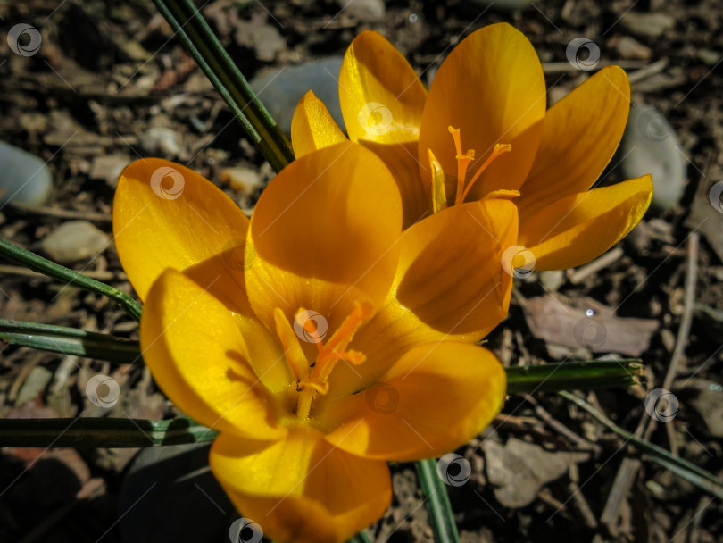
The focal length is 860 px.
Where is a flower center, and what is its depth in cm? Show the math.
Location: (324, 354)
Opposite edges: (295, 414), (355, 302)
Size in the image = √((355 - 295)² + (414 - 302)²) = 127 px
True size ≈ 1.5 cm
Depth = focal length × true size / size in the image = 860 × 1.5 / 127 = 10.2 cm
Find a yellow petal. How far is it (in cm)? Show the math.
Location: (438, 288)
Opposite edges: (335, 394), (513, 204)
Size in the image = √((513 - 335)² + (394 - 204)²) = 260 px
True size ≈ 3.2 cm
Depth = focal length × true size / size in the image = 860 × 3.2 / 260 = 10.6 cm
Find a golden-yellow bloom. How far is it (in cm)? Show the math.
Location: (490, 138)
Opposite edges: (311, 93), (651, 195)
Size in the image = √((651 - 311)² + (195 - 93)²) = 355 px
True size ≈ 4.9 cm
Depth = focal length × true size / size in the image = 860 × 4.9 / 355 = 11.9 cm
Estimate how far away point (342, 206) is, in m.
0.102
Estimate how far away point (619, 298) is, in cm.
16.2
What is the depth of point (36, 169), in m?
0.162
